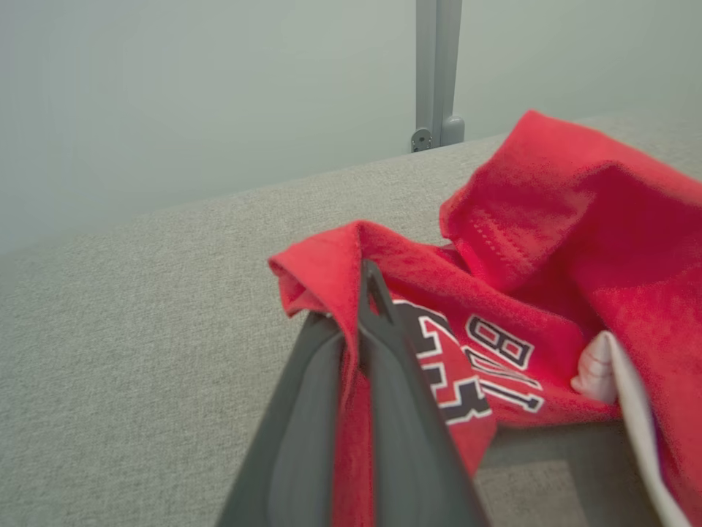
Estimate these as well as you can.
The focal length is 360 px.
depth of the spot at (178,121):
50 cm
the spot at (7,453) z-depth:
15 cm
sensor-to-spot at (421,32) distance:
50 cm
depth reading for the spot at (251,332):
18 cm
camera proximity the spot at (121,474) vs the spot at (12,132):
The spot at (121,474)
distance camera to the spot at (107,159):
51 cm
